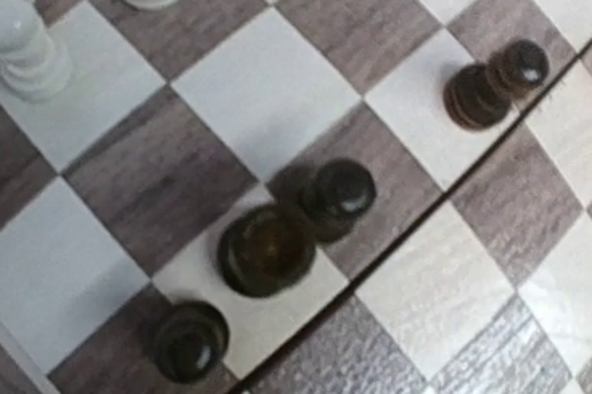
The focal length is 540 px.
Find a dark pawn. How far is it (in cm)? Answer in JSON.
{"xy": [340, 192], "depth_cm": 8.6}
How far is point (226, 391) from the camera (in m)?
0.111
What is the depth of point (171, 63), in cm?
11.3
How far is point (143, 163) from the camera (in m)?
0.112
